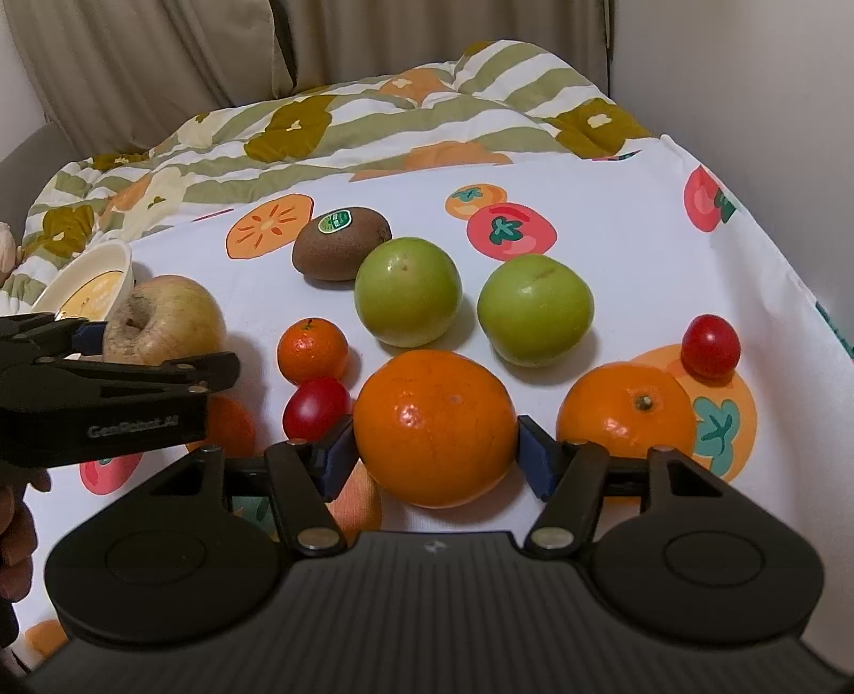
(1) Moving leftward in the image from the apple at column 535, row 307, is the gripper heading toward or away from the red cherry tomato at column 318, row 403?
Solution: Toward
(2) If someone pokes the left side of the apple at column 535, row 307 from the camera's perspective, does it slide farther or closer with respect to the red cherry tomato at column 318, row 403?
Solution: Farther
